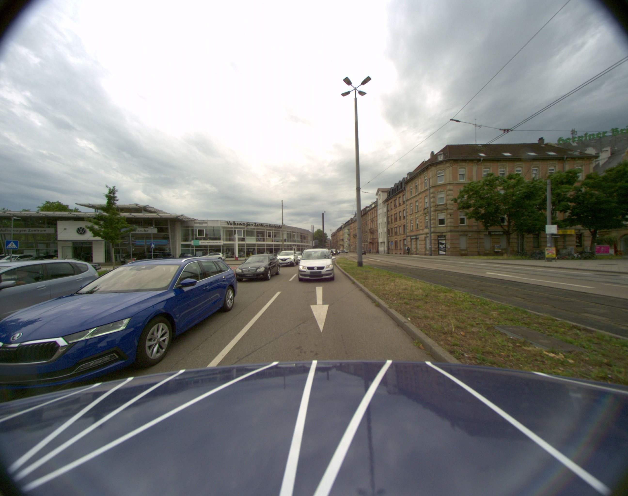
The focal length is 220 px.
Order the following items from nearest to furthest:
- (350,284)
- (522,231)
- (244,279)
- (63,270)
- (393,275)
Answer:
(63,270), (350,284), (244,279), (393,275), (522,231)

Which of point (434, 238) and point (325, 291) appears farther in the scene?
point (434, 238)

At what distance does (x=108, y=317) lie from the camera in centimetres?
283

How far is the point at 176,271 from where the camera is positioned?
13.8 feet

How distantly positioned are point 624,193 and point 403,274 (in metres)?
33.3

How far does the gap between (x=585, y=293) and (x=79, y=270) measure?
16321 millimetres

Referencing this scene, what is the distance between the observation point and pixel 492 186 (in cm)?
2574

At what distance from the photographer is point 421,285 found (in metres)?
8.67

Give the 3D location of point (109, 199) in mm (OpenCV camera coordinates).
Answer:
(-15320, -3810, 16434)

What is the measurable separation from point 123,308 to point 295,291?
20.2ft

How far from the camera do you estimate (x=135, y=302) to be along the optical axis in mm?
3375

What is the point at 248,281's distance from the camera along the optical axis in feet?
40.6

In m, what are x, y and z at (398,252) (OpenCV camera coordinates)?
(19.61, 0.61, 52.18)

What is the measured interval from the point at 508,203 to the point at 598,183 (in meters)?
11.8

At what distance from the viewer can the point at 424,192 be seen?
129 ft

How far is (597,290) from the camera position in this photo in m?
7.86

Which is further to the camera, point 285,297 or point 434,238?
point 434,238

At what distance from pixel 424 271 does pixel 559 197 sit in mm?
24872

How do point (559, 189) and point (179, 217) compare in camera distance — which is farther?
point (179, 217)

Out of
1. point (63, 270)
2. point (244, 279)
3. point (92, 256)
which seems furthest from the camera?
point (92, 256)

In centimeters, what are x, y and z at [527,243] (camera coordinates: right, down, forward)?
(3382, -114, 3509)

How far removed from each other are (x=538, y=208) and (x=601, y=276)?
24.9 meters

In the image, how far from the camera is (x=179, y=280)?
13.4 ft
